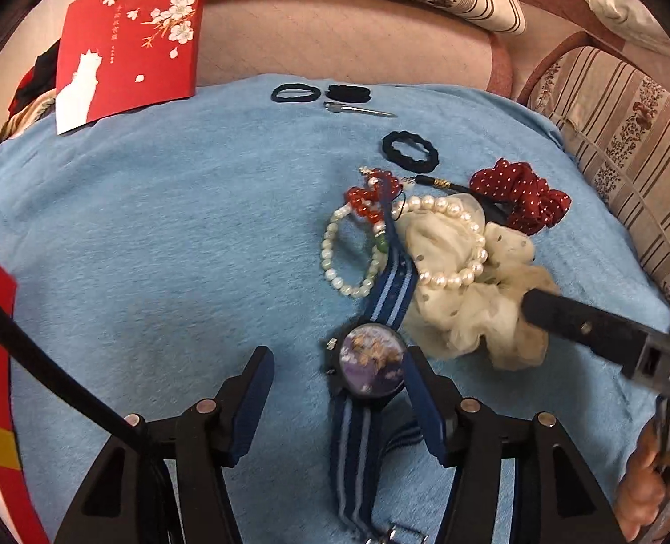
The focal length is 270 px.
The metal clip at pixel (359, 110) or the watch at pixel (370, 366), farther from camera? -> metal clip
distance camera the blue cloth at pixel (163, 251)
Answer in cm. -> 13.7
Of the point at (312, 252) and the point at (280, 437), which is a longer way from the camera? -> point at (312, 252)
between the point at (286, 116) and the point at (536, 398) which is further from camera -> point at (286, 116)
depth of the point at (156, 273)
Answer in cm. -> 12.9
In this picture, how far from the camera is the point at (438, 330) (cm)? -> 12.8
Based on this photo, what's the distance between the watch at pixel (370, 366) and the metal clip at pixel (359, 110) (cm)? -> 26.0
